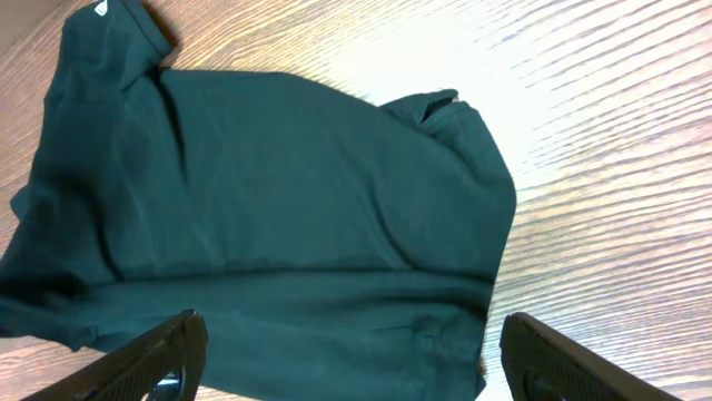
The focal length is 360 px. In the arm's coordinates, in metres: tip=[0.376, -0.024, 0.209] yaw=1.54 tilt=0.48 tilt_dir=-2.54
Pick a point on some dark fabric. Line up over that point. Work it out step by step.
Dark fabric: at (273, 205)
Going straight down, the gripper lands at: (431, 230)
Gap right in the picture ≈ -0.151 m
Gap up in the picture ≈ 0.017 m
Picture right, in the arm's axes = (cos(yaw), sin(yaw)) = (cos(1.54), sin(1.54)) = (0.031, 1.000)
Picture up, in the arm's axes = (-sin(yaw), cos(yaw)) = (-1.000, 0.031)
Move = gap right * picture right + gap up * picture up = -0.151 * (0.031, 1.000) + 0.017 * (-1.000, 0.031) = (-0.022, -0.150) m
Goal = tip + move = (0.376, -0.024) + (-0.022, -0.150) = (0.354, -0.174) m
Distance to move = sqrt((-0.022)^2 + (-0.150)^2) = 0.152 m
Lined up before the move (within 0.02 m)? 0.152 >= 0.02, so no
